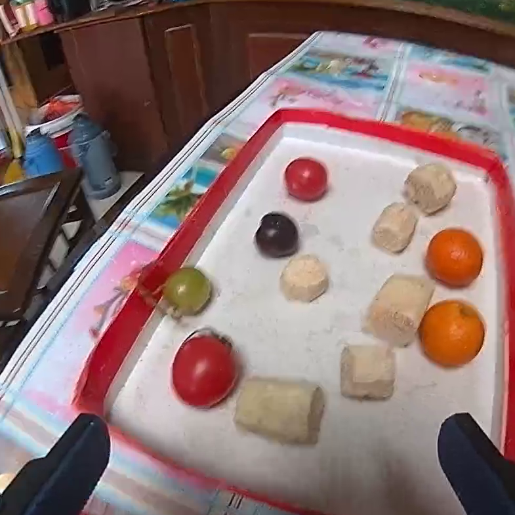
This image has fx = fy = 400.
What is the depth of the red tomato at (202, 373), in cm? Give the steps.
Physical span ≈ 3.4 cm
Opposite edges: (187, 403), (222, 337)
Span in pixels = √((222 − 187)² + (403 − 337)²) = 75 px
Depth = focal length × physical span / span in pixels = 400 × 3.4 / 75 = 18.1 cm
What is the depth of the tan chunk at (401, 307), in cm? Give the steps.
Physical span ≈ 2.6 cm
Opposite edges: (375, 296), (422, 317)
Span in pixels = √((422 − 375)² + (317 − 296)²) = 51 px
Depth = focal length × physical span / span in pixels = 400 × 2.6 / 51 = 20.4 cm
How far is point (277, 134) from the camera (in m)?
0.330
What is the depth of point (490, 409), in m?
0.180
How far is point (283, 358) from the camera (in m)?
0.204
